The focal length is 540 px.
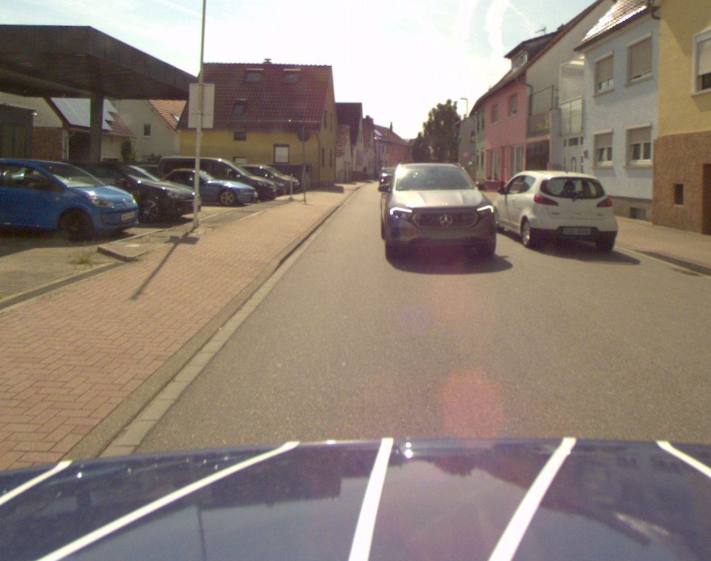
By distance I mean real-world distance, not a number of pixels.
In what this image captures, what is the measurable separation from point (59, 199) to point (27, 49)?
13.6 feet

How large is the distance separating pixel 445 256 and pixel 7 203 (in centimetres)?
766

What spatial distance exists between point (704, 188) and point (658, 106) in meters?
3.57

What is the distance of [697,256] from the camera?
9765 millimetres

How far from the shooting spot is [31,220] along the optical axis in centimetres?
956

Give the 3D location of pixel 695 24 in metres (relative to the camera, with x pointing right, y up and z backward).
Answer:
(8.22, 6.06, -11.48)

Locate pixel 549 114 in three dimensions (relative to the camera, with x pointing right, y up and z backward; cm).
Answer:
(845, 709, -2184)

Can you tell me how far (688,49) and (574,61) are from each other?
12629mm

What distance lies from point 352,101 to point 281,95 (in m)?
28.1

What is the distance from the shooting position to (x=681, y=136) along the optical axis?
12.5m

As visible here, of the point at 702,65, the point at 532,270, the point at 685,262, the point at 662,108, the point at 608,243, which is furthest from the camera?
the point at 662,108

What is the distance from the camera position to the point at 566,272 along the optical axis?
8.62 meters

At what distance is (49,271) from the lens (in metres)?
8.49

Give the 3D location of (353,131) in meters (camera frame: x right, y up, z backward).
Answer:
(-0.08, 17.37, -60.87)

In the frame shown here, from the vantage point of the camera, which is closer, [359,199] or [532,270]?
[532,270]

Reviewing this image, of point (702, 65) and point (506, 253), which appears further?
point (702, 65)

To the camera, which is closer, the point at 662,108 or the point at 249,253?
the point at 249,253

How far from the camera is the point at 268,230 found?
517 inches

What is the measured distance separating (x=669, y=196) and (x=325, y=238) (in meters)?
8.89

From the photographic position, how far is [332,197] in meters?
28.5

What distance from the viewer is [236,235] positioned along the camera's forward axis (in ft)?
38.9

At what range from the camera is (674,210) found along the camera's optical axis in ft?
42.8

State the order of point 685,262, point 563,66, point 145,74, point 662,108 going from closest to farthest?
1. point 685,262
2. point 662,108
3. point 145,74
4. point 563,66
